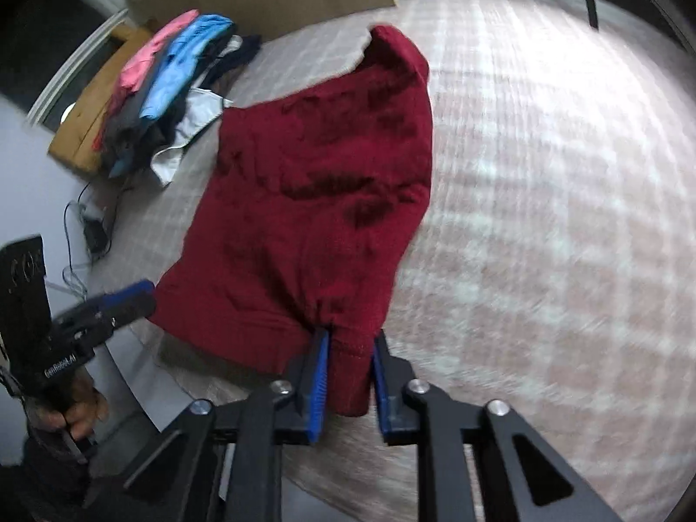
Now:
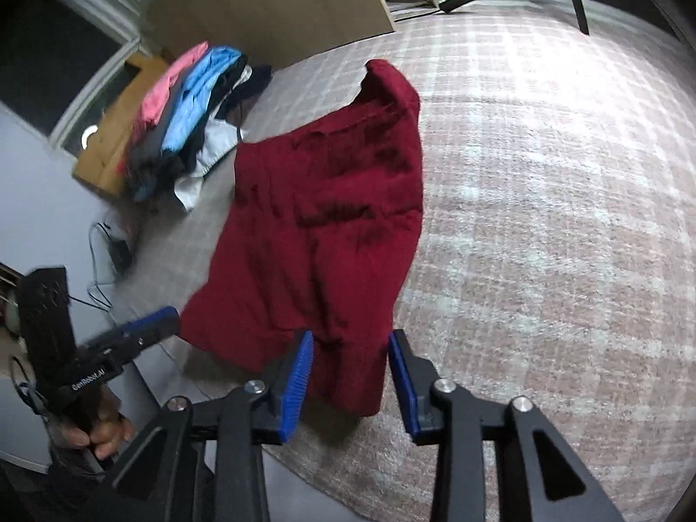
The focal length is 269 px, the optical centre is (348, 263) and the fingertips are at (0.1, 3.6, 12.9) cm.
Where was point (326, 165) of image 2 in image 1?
[321, 131]
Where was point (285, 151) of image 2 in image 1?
[274, 116]
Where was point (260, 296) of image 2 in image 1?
[240, 275]
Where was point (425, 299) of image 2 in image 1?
[441, 284]
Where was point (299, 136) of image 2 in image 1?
[291, 100]
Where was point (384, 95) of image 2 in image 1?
[390, 58]
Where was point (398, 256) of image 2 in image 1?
[403, 234]
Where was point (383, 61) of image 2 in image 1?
[389, 26]
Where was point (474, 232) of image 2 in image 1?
[493, 213]
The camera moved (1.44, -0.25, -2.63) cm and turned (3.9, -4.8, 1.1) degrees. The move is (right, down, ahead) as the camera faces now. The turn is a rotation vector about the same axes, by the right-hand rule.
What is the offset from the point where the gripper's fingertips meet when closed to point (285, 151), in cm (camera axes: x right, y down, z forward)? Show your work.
In image 1: (274, 116)
Lens distortion: too large to triangulate
Depth ≈ 24.4 cm
Right of the camera ≈ -6.2 cm
Down from the camera ≈ -11.0 cm
From the fingertips = (right, down, depth) − fingertips = (-6.2, -11.0, 24.4) − (0.1, 3.6, 12.9) = (-6.3, -14.6, 11.5) cm
Between the fingers? no
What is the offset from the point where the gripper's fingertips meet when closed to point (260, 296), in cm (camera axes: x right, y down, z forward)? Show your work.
In image 1: (240, 275)
Lens distortion: too large to triangulate
Depth ≈ 19.7 cm
Right of the camera ≈ -6.6 cm
Down from the camera ≈ 2.5 cm
From the fingertips = (right, down, depth) − fingertips = (-6.6, 2.5, 19.7) − (0.1, 3.6, 12.9) = (-6.7, -1.1, 6.8) cm
Between the fingers? no
